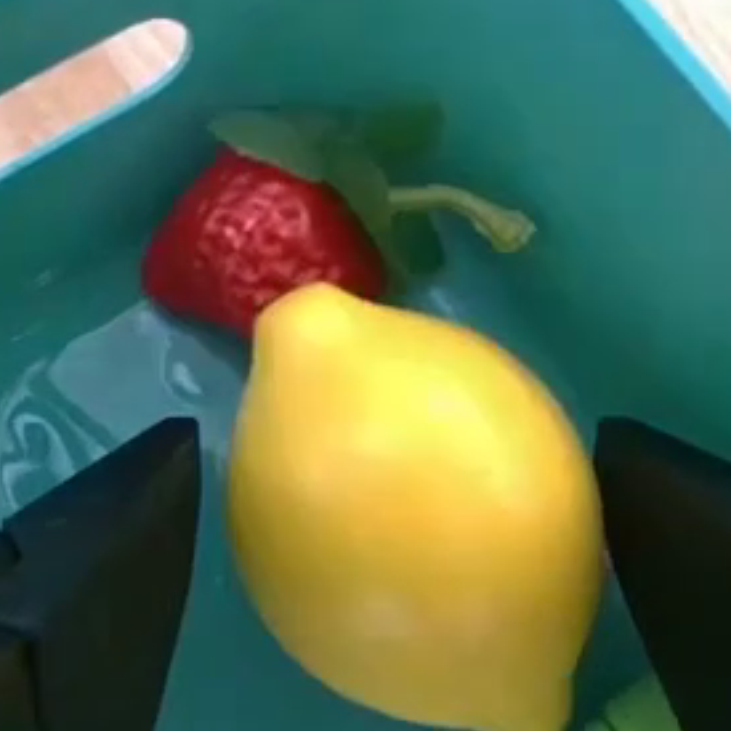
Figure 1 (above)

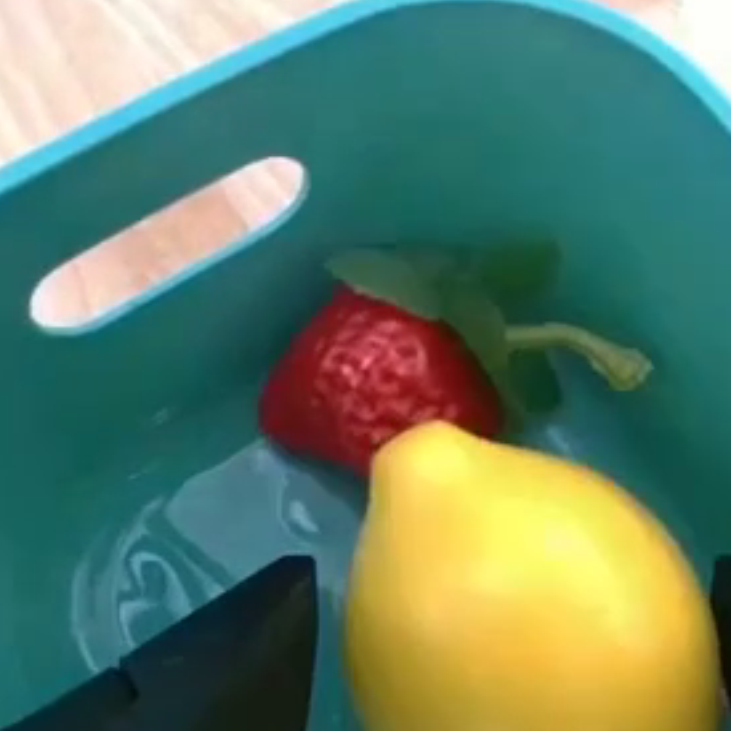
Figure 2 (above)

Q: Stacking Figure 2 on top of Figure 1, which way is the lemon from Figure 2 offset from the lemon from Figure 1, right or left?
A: Right.
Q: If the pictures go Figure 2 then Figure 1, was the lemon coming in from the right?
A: Yes.
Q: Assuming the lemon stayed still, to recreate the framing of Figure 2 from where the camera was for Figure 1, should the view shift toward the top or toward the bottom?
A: Toward the top.
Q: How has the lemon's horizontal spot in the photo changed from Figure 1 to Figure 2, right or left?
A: Right.
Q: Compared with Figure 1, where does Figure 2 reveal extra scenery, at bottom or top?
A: Top.
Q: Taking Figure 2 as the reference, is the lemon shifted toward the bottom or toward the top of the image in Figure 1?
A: Toward the top.
